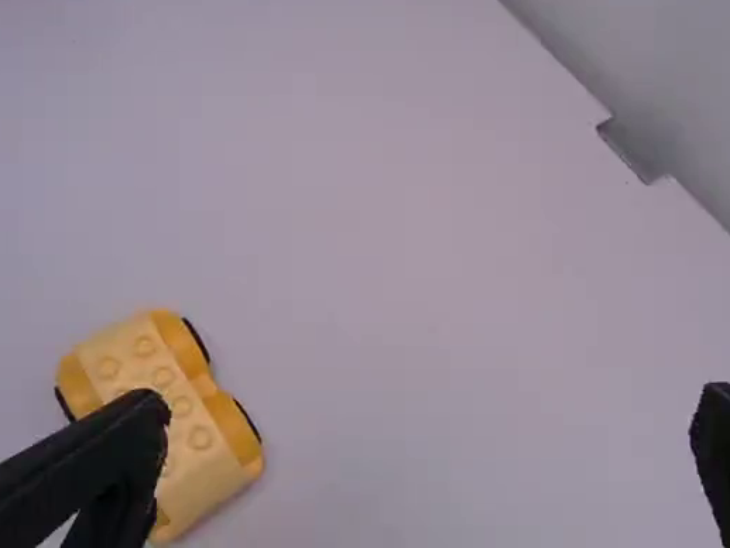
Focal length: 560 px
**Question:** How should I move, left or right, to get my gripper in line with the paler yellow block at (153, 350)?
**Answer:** left

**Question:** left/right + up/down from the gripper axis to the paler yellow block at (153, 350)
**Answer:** 0.12 m left, 0.09 m down

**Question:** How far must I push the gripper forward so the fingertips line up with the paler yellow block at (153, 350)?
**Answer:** 0.12 m

